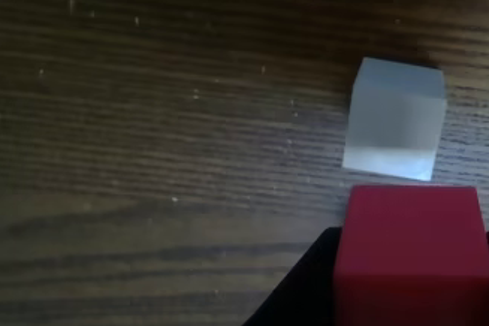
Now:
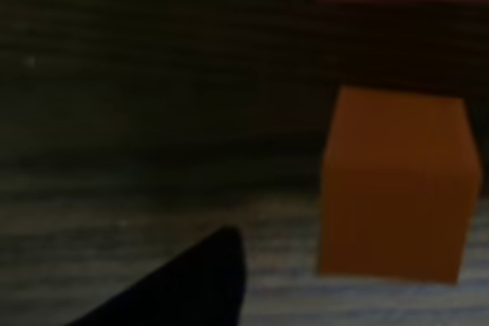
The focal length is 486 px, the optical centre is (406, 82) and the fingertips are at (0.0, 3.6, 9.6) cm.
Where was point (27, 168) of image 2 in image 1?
[164, 257]
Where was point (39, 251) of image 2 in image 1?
[163, 306]
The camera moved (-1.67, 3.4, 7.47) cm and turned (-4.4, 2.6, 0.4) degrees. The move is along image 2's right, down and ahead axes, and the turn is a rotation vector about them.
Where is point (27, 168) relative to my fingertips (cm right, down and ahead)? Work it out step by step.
Same point in image 1: (164, 257)
Lens distortion: small
Corrected for the turn = (164, 257) rotated by (4.4, -2.6, -0.4) degrees = (143, 221)
Shift in x = 143 - 27 = 116 px
Pixels from centre = 143 - 406 = -263 px
Depth = (focal length · move right - pixels from centre · move ahead) / shift = (486 · (-1.67) - (-263) · 7.47) / 116 = (-811.62 - (-1964.61)) / 116 = 1152.99 / 116 = 9.9 cm
Right of the camera = (x - centre x) · depth / focal length = (27 - 406) · 9.9 / 486 = -7.7 cm
Down from the camera = (y - centre y) · depth / focal length = (168 - 82) · 9.9 / 486 = 1.8 cm
From the fingertips = (right, down, depth) - fingertips = (-7.7, 1.8, 9.9) - (0.0, 3.6, 9.6) = (-7.7, -1.8, 0.3) cm
Between the fingers? no
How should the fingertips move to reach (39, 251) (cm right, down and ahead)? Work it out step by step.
Same point in image 1: (163, 306)
Lens distortion: small
Corrected for the turn = (163, 306) rotated by (4.4, -2.6, -0.4) degrees = (145, 269)
Shift in x = 145 - 39 = 106 px
Pixels from centre = 145 - 406 = -261 px
Depth = (focal length · move right - pixels from centre · move ahead) / shift = (486 · (-1.67) - (-261) · 7.47) / 106 = (-811.62 - (-1949.67)) / 106 = 1138.05 / 106 = 10.7 cm
Right of the camera = (x - centre x) · depth / focal length = (39 - 406) · 10.7 / 486 = -8.1 cm
Down from the camera = (y - centre y) · depth / focal length = (251 - 82) · 10.7 / 486 = 3.7 cm
From the fingertips = (right, down, depth) - fingertips = (-8.1, 3.7, 10.7) - (0.0, 3.6, 9.6) = (-8.1, 0.1, 1.1) cm
Between the fingers? no
